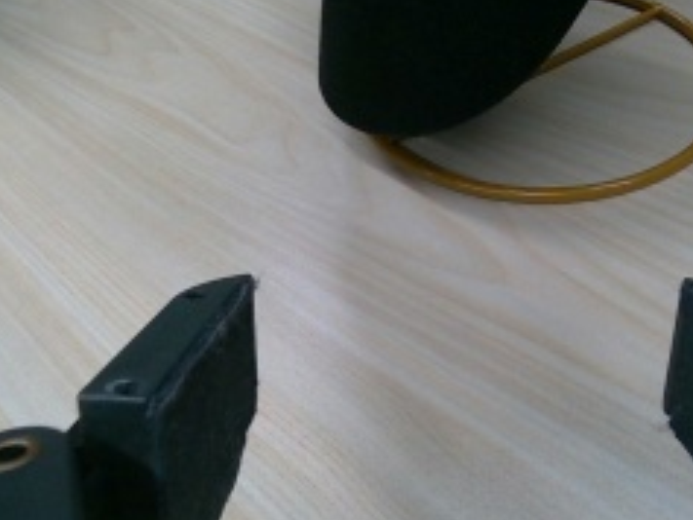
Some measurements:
depth at the cap seen at (440, 21) = 173 mm
distance from camera to the spot at (317, 390) = 186 mm
the spot at (173, 372) camera range = 72 mm
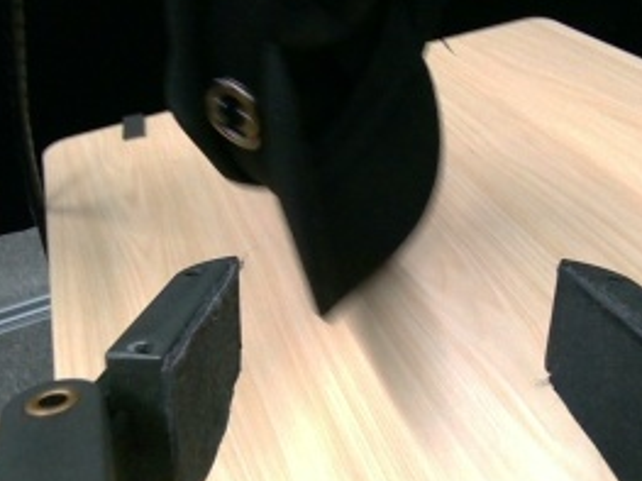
depth at the cap seen at (352, 145) = 212 mm
distance from camera to the spot at (28, 365) = 1187 mm
the spot at (631, 343) camera range = 76 mm
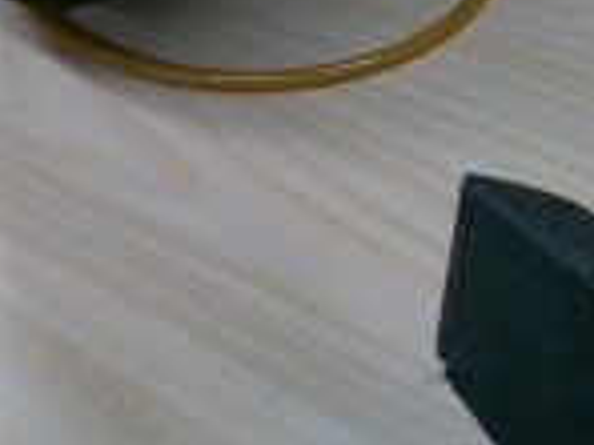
depth at the spot at (186, 190) = 211 mm
distance from camera to the spot at (359, 434) = 179 mm
the spot at (403, 366) camera range = 190 mm
